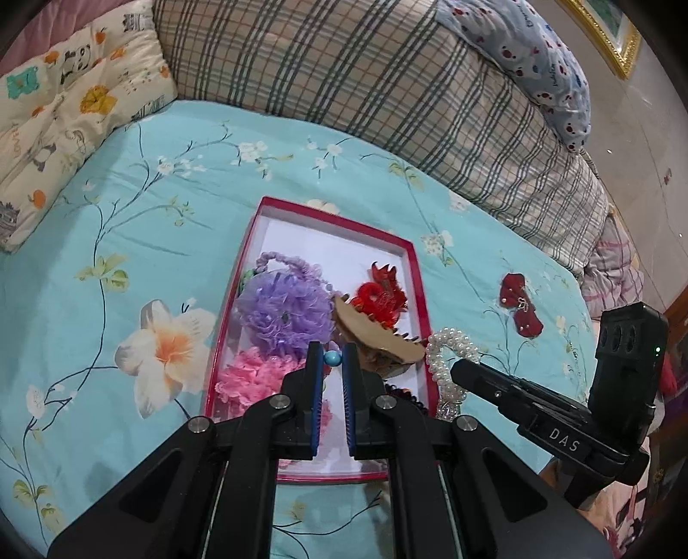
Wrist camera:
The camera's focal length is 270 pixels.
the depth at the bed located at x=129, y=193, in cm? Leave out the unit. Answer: 25.9
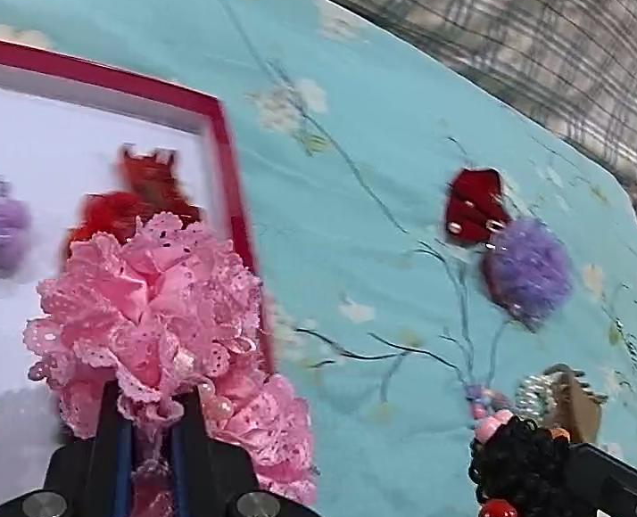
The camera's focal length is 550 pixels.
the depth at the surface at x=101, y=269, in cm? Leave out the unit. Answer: 12.1
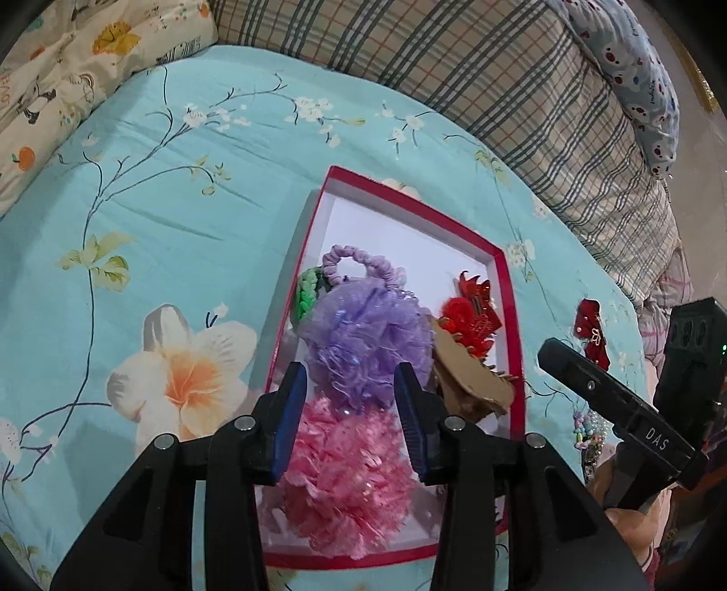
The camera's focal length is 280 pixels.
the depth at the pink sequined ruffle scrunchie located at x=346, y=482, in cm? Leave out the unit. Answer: 11.3
